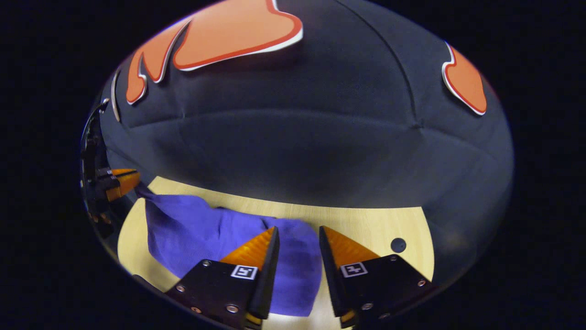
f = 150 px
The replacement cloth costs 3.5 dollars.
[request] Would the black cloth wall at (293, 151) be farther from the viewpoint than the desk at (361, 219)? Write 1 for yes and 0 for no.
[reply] 0
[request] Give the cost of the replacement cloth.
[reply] 3.5 dollars
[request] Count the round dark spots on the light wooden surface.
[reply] There is one round dark spot on the wooden surface.
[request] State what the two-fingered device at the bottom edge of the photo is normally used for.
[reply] It is normally used for grasping and moving objects.
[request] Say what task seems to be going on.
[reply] A robot seems to be handling a piece of purple fabric, perhaps to fold or spread it.
